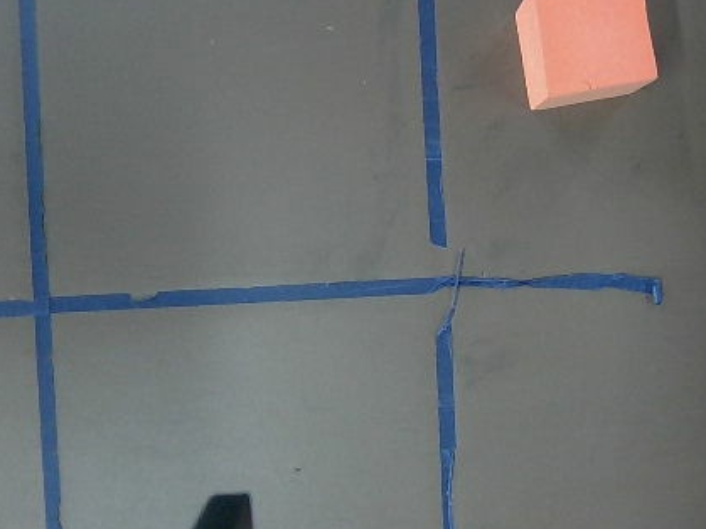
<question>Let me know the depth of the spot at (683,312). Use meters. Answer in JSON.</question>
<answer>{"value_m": 0.458}</answer>
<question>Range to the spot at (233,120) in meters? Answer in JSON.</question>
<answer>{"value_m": 0.474}</answer>
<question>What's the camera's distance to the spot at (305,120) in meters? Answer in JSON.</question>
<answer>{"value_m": 0.471}</answer>
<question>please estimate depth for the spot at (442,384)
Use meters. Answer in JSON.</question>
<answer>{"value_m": 0.474}</answer>
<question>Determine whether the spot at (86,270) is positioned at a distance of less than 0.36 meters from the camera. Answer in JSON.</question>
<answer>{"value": false}</answer>
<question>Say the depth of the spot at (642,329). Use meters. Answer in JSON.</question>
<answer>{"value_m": 0.461}</answer>
